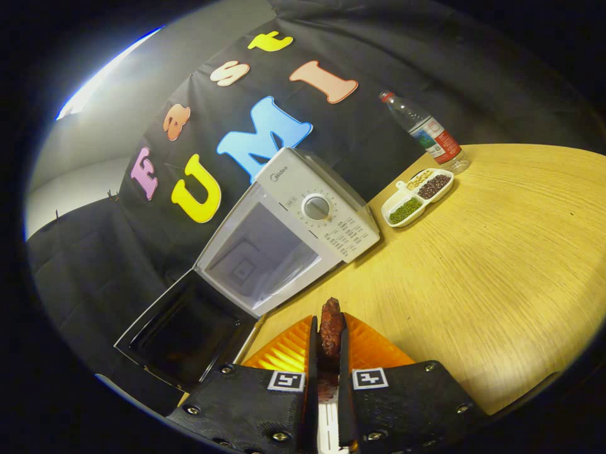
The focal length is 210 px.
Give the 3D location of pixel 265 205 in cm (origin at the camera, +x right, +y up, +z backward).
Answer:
(-6.3, 4.1, -33.7)

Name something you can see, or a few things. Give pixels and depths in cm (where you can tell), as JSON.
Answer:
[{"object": "wooden bench", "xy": [505, 252], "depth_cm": 11.3}, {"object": "white divided dish", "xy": [418, 196]}, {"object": "clear plastic bottle", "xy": [427, 132]}]

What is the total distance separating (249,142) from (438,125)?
27.59 inches

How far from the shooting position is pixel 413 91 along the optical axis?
0.53 m

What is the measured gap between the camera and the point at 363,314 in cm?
22.1

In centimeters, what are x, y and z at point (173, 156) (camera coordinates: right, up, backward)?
(-69.6, 42.6, -87.7)

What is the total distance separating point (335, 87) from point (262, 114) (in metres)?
0.31

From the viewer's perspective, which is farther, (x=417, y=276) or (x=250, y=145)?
(x=250, y=145)

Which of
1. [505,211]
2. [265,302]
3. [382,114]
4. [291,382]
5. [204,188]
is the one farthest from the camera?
[204,188]

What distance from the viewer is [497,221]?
0.473 feet

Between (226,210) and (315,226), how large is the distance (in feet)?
2.15

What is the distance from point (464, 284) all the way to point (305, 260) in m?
0.29

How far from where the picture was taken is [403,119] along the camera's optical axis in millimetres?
283

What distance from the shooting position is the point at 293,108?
0.68m

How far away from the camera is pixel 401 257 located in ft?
0.84

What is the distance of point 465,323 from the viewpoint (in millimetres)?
105

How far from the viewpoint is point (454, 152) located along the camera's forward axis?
26.5 centimetres

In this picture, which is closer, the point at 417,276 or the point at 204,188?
the point at 417,276
